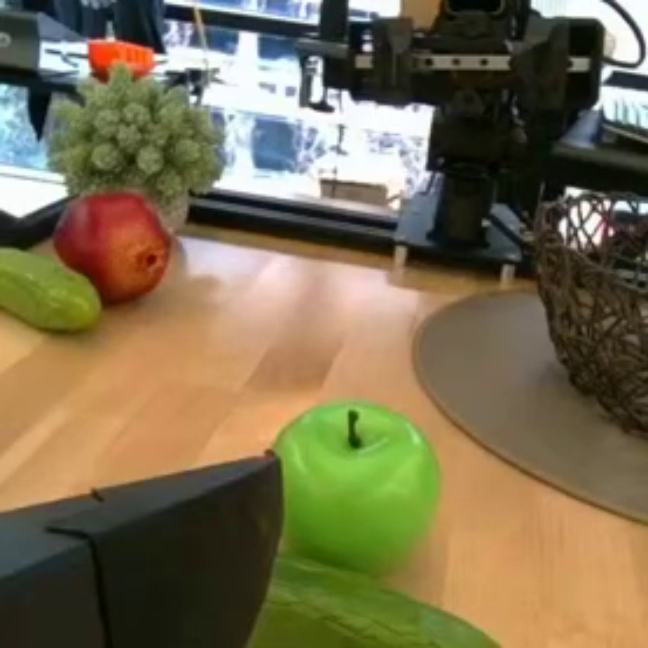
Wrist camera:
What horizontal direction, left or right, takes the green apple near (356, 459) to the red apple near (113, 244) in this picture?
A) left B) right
A
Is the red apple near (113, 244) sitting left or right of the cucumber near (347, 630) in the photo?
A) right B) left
B
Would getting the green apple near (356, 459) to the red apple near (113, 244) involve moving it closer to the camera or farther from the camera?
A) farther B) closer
A
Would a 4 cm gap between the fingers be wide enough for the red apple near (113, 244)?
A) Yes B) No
B
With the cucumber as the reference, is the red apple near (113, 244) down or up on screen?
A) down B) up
B
